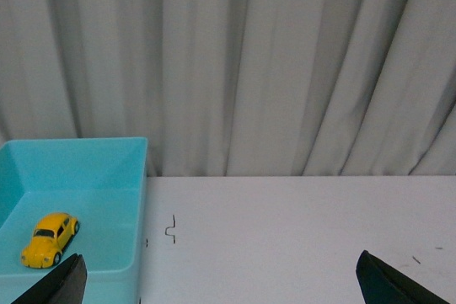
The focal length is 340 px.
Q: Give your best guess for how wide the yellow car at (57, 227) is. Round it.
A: 5cm or so.
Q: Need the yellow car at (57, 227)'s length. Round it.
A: It's 9cm long.
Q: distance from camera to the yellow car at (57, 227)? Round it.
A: Roughly 45cm.
